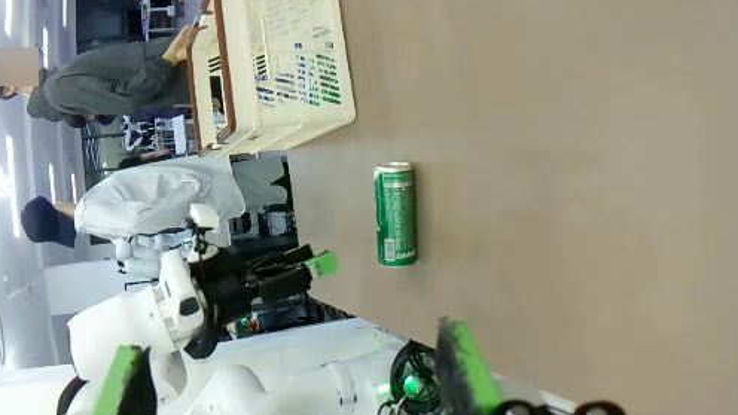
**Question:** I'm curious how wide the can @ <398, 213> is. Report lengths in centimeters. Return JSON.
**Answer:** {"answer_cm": 5.1}

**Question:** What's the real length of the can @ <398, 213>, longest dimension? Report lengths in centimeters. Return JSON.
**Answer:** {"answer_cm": 13.2}

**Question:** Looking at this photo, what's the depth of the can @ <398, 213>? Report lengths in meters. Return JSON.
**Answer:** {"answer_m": 0.670}

